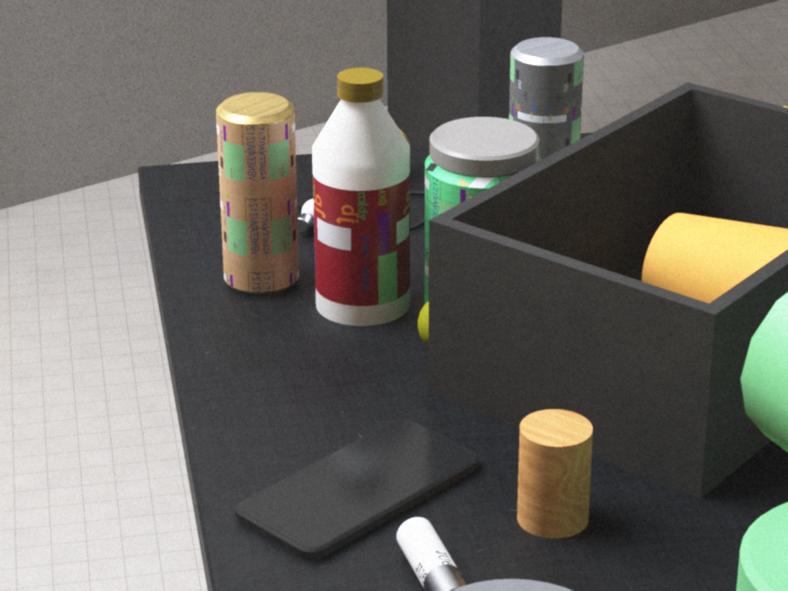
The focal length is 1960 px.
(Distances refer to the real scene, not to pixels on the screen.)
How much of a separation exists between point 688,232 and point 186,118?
261.0 centimetres

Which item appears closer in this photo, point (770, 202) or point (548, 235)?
point (548, 235)

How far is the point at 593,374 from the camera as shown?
1.15 metres

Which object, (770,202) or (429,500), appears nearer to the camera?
(429,500)

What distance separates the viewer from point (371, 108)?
1276mm

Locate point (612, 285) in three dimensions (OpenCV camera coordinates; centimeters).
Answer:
(12.5, -0.5, 111.8)

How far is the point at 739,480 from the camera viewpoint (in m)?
1.15

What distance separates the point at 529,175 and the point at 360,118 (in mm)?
117

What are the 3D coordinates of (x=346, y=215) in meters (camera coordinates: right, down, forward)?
(-0.031, -0.052, 1.289)

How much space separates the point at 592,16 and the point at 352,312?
311.0 cm

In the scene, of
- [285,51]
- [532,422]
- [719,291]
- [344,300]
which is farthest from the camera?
[285,51]

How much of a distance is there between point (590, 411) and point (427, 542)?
0.16 metres

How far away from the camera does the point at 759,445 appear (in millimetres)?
1178

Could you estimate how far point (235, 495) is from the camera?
113.8 centimetres

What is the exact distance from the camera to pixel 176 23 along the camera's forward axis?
3.70 m

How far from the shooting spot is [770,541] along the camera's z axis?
1.03 m

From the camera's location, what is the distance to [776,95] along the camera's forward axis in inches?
162.37

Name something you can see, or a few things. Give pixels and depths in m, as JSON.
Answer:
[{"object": "can", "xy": [258, 192], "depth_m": 1.326}, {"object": "bottle", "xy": [362, 207], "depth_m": 1.285}]
